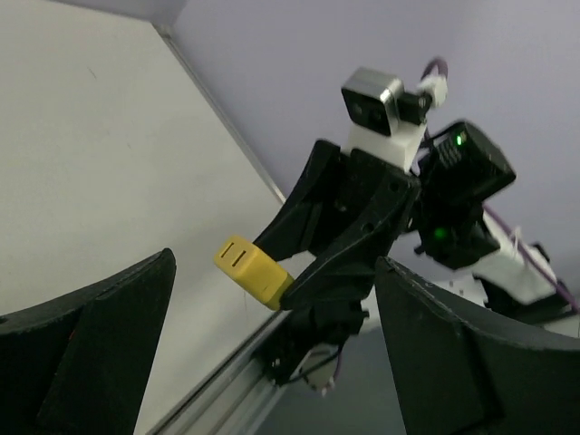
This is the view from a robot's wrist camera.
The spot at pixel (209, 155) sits 72.6 centimetres from the camera.
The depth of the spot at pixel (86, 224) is 47.4 centimetres.
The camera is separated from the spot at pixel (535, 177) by 62.9 centimetres.
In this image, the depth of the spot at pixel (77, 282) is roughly 42.9 centimetres.
